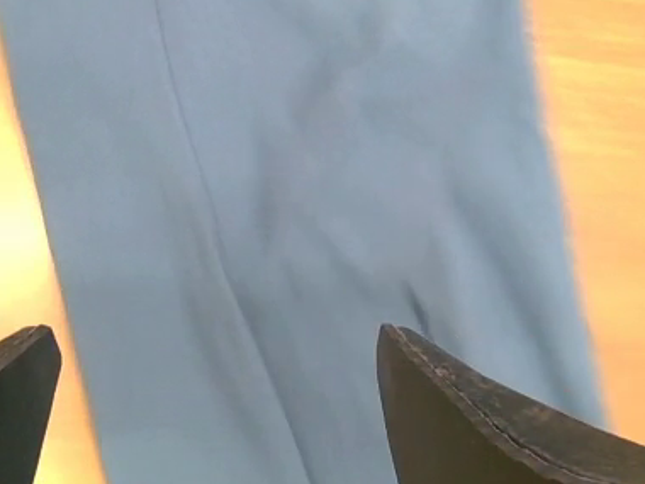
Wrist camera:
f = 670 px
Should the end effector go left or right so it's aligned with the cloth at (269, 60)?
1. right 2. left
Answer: 1.
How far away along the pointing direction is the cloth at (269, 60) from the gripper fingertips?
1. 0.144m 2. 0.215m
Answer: 2.
